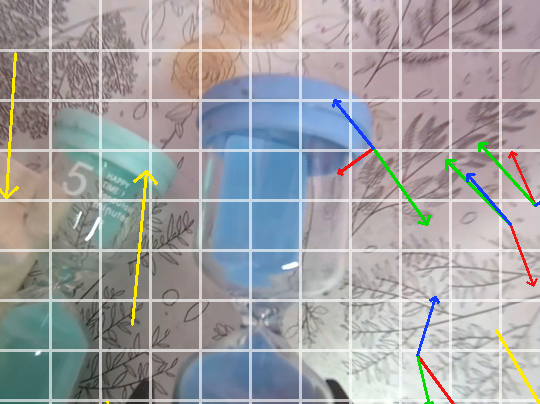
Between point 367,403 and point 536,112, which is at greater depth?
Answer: point 536,112
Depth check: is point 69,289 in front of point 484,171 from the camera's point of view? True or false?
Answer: true
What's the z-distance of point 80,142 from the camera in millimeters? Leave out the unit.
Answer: 113
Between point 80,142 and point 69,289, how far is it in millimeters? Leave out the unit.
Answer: 50
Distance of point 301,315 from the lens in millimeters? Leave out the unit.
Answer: 137
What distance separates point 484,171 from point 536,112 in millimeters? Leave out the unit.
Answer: 38
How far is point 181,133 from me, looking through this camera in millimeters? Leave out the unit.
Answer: 141
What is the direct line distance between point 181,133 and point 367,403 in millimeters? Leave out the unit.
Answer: 119
